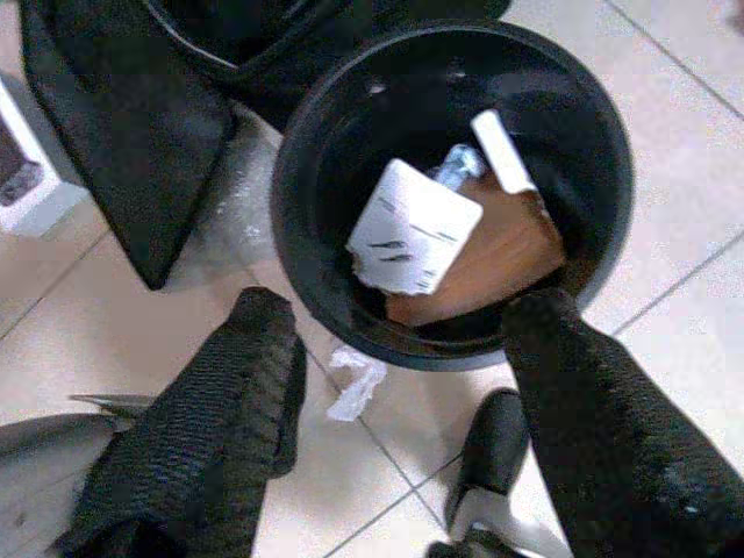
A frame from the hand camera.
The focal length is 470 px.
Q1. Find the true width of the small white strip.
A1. That'd be about 2.5 cm.

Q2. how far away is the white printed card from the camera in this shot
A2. 42.6 cm.

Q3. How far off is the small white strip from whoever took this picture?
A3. The depth is 40.6 cm.

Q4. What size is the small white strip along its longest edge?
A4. I make the small white strip about 7.6 cm.

